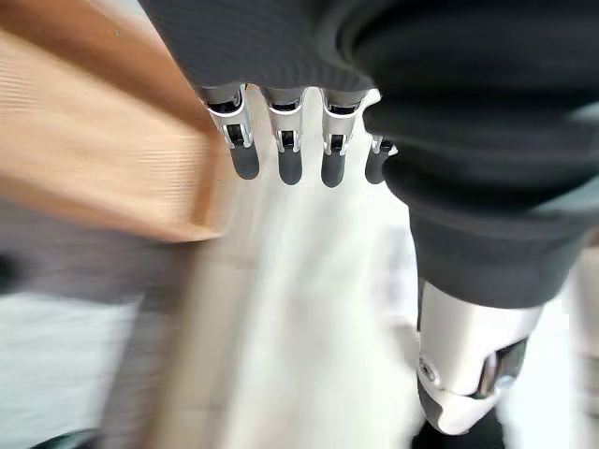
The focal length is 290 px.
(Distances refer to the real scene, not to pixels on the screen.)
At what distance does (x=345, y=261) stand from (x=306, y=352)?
14.5 cm

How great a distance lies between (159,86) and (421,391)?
589mm

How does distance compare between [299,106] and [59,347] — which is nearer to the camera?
[299,106]

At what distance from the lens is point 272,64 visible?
7.5 centimetres

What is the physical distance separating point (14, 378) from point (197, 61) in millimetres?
652

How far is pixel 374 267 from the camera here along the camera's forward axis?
1.466 ft

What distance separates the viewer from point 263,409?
0.397 meters

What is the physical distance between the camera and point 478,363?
77 mm

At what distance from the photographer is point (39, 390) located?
0.491m

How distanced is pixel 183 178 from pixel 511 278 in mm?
521

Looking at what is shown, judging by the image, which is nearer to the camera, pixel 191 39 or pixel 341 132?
pixel 191 39

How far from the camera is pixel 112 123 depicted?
1.467ft

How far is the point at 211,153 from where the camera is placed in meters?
0.529

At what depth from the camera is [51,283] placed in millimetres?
515

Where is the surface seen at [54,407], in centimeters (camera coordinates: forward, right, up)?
(50.2, -43.4, -28.8)

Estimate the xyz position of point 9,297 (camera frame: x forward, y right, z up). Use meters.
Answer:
(0.476, -0.484, -0.095)

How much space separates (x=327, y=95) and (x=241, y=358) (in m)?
0.405

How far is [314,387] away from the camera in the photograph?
1.300 ft

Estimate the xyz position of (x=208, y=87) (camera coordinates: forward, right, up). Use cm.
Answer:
(9.3, -3.1, 4.8)

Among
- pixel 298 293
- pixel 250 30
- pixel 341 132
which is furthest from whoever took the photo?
pixel 298 293

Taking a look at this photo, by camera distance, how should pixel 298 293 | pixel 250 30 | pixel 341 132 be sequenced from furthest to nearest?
1. pixel 298 293
2. pixel 341 132
3. pixel 250 30

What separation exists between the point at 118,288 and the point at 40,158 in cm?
29.3

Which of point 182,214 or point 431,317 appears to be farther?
point 182,214
